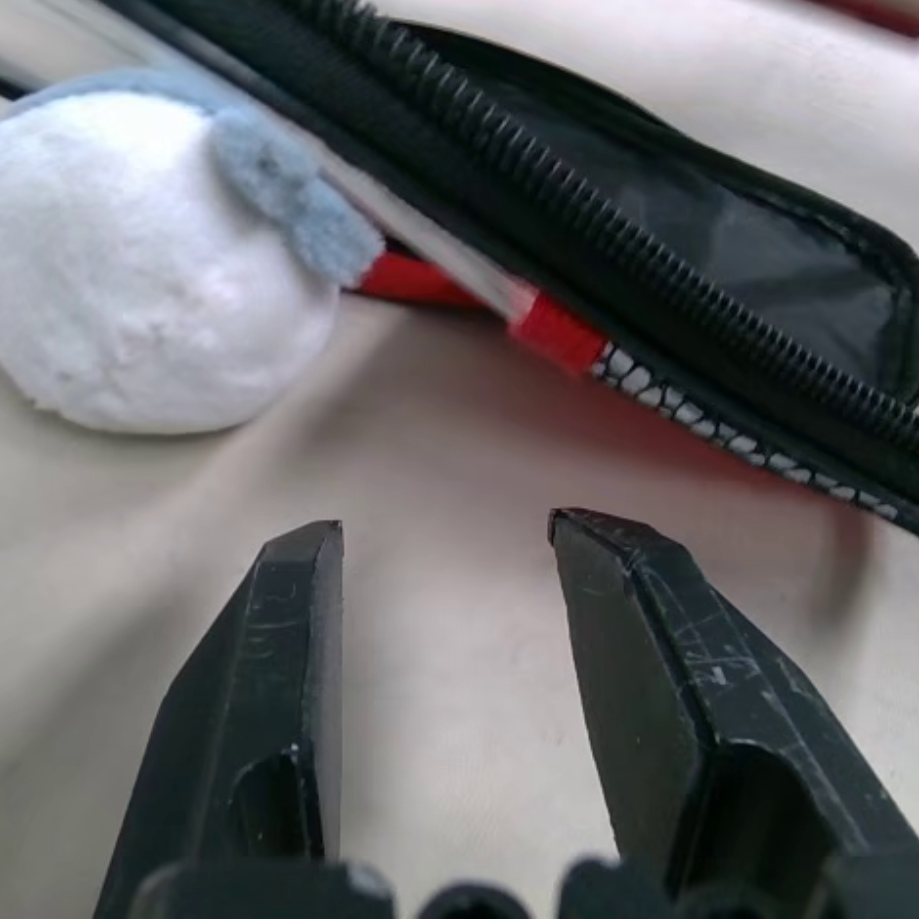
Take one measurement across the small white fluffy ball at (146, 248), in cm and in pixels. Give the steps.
Real span ≈ 6.6 cm
Endpoints: (12, 108), (282, 391)
Apparent span = √((282 − 12)² + (391 − 108)²) = 391 px
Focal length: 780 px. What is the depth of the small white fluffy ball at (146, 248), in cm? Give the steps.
Depth = focal length × real span ÷ apparent span = 780 × 6.6 ÷ 391 = 13.2 cm
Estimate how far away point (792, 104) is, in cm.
28.6
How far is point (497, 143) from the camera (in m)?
0.091
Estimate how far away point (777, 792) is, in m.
0.058
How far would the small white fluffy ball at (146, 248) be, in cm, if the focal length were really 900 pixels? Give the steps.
Depth = focal length × real span ÷ apparent span = 900 × 6.6 ÷ 391 = 15.2 cm
